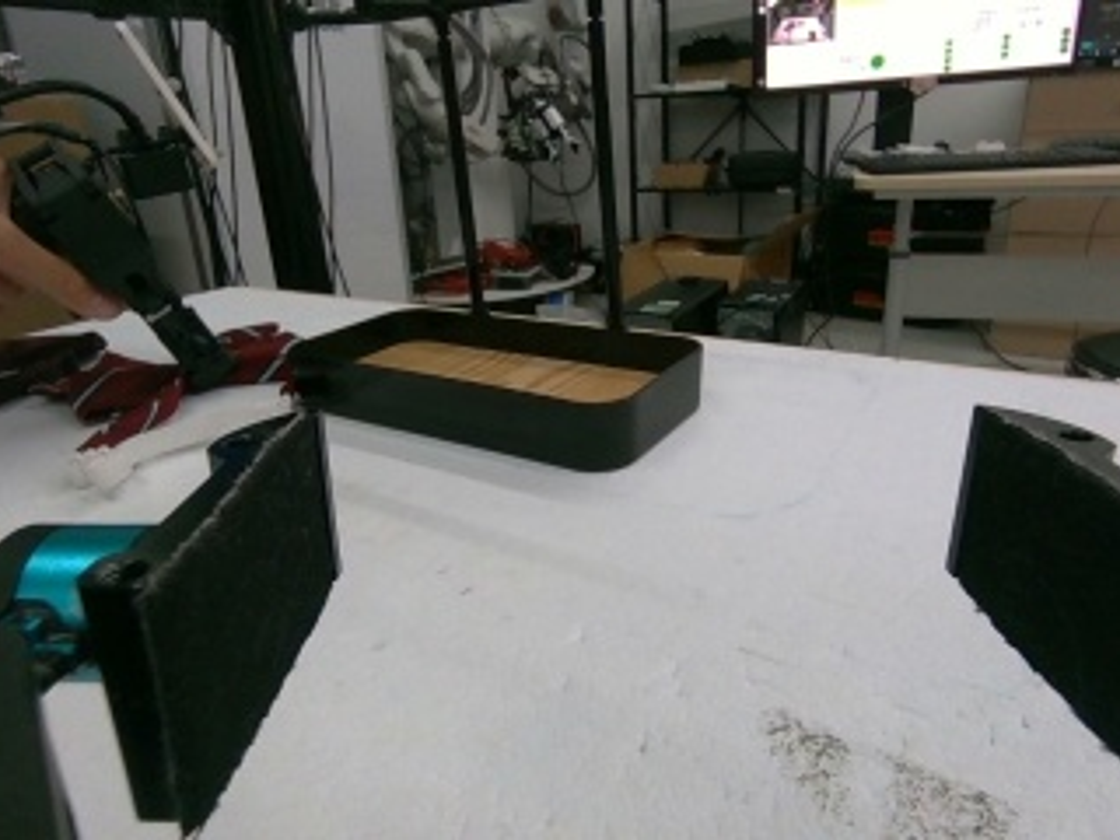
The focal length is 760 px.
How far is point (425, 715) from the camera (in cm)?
18.7
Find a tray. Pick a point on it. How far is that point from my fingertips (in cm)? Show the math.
Where the fingertips would meet: pixel (623, 463), depth: about 11.2 cm
Tray: pixel (554, 365), depth: about 40.2 cm
Ahead = object depth - fingertip depth = 40.2 - 11.2 = 29.0 cm
Right of the fingertips: about -1.3 cm
Down from the fingertips: about -3.4 cm
Total distance = sqrt(ahead^2 + right^2 + down^2) = sqrt(29.0^2 + (-1.3)^2 + (-3.4)^2) = 29.2 cm
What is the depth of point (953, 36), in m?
1.48
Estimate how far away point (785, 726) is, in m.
0.18
